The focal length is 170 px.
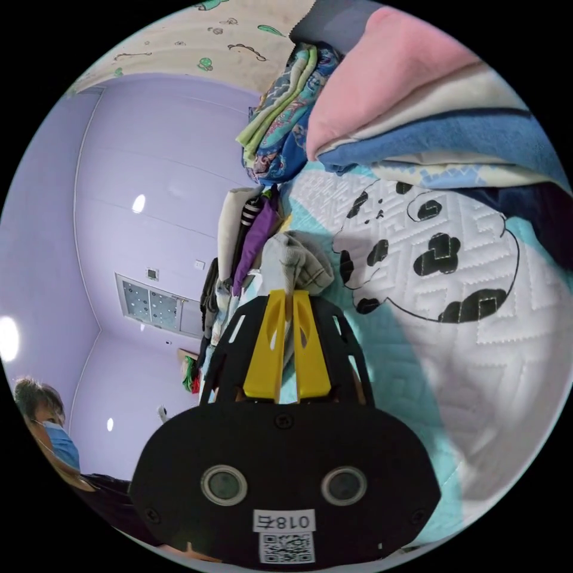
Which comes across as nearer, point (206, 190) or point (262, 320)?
point (262, 320)

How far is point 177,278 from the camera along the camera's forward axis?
155.4 centimetres

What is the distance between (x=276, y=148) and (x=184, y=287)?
1.719 m

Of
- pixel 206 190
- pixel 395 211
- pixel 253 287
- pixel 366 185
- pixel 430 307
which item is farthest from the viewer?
pixel 206 190

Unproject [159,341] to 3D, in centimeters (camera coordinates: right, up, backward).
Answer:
(-202.8, -76.7, -214.6)

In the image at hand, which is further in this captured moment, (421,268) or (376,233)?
(376,233)

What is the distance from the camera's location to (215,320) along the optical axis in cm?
67.1

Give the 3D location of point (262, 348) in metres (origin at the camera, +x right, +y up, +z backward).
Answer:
(-0.012, -0.026, -0.076)

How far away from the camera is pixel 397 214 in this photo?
0.122 metres

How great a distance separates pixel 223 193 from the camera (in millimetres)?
1162

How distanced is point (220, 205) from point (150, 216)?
0.669 m

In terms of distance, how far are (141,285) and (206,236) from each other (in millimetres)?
1067

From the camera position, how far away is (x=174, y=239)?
1.293 meters

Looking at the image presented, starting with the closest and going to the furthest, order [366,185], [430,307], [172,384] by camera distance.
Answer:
[430,307], [366,185], [172,384]

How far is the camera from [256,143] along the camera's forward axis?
1.197 ft

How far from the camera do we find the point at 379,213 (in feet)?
0.462

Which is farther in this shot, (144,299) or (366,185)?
(144,299)

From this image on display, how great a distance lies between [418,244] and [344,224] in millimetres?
108

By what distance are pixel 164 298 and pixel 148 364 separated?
1386 mm

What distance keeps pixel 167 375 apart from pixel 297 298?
3.049 m

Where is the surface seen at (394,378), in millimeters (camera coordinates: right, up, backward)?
(67, -53, -84)

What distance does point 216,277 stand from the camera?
730 millimetres

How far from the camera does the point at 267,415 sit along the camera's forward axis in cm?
4.6
